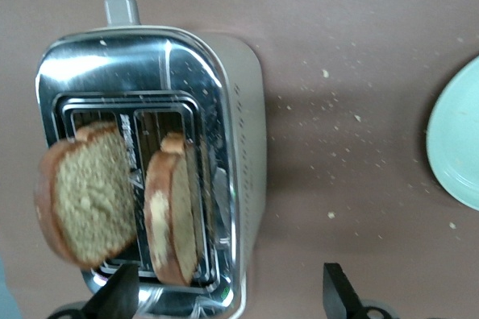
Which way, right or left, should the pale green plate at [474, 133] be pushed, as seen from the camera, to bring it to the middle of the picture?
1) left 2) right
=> 1
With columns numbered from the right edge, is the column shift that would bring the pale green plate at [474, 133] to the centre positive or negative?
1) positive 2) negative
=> 1
